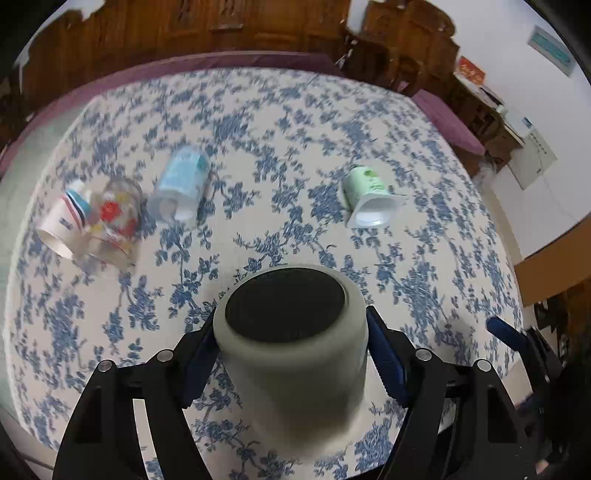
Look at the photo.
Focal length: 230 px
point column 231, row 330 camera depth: 8.6 cm
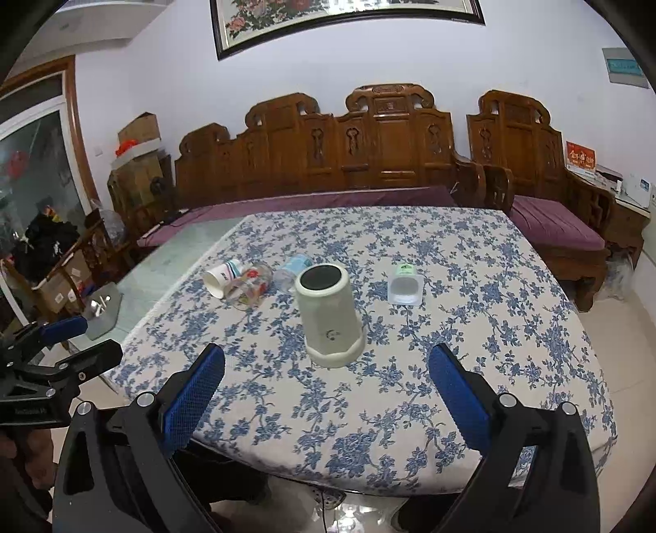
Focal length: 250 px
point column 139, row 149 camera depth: 145.3 cm
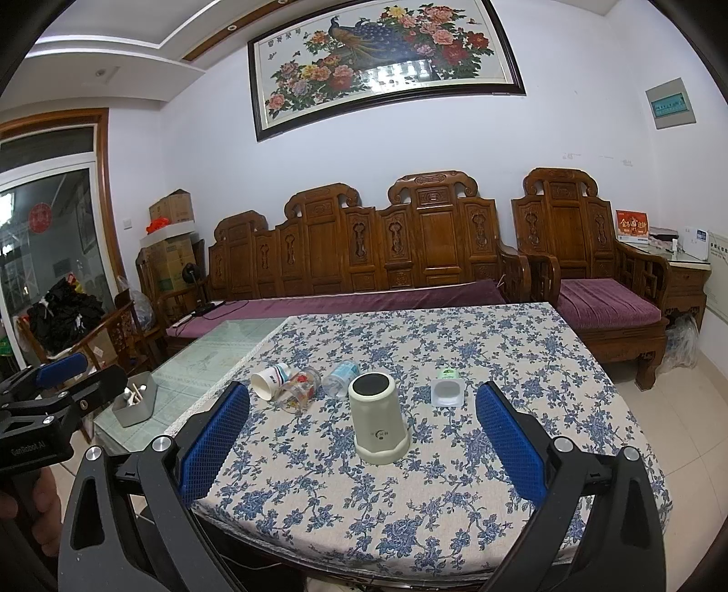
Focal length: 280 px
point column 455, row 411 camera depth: 48.1 cm
